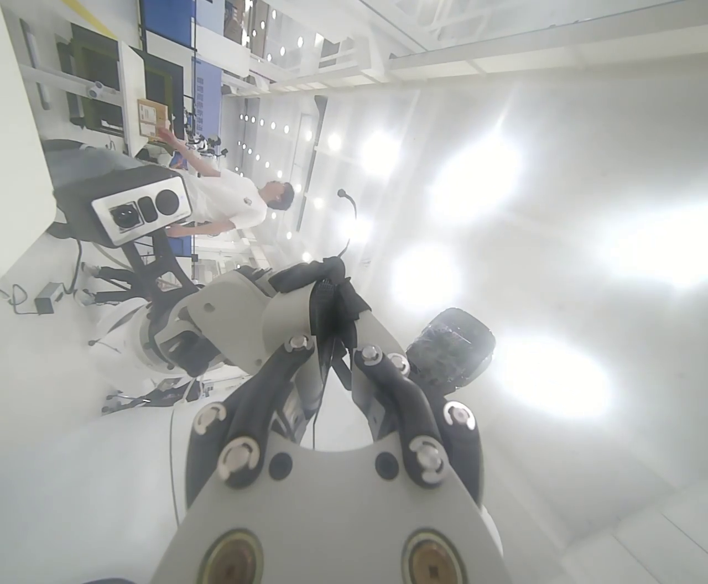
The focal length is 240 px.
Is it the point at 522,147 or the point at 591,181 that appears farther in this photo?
the point at 522,147

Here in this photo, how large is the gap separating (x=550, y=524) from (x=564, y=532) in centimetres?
10.2

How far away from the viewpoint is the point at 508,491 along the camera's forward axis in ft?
8.414

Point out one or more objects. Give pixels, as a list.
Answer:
- zip tie (342, 194)

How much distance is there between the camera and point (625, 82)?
77.16 inches

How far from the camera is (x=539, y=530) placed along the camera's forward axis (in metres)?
2.397

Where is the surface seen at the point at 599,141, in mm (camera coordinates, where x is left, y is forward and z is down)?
(-2148, 2048, -1233)

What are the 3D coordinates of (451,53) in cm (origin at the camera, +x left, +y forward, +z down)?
(-133.4, 297.9, -284.6)

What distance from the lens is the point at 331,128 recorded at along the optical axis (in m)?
5.021

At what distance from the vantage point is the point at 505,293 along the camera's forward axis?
8.405 feet

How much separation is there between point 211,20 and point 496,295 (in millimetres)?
6545

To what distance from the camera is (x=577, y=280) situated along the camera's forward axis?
2.126 metres

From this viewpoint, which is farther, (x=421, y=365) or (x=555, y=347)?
(x=555, y=347)

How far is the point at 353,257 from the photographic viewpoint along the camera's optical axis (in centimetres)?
458.2

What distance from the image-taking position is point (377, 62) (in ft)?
12.251

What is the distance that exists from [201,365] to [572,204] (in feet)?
9.930

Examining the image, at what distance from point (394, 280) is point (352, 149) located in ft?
8.621

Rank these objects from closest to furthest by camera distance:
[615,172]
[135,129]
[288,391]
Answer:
[288,391], [135,129], [615,172]
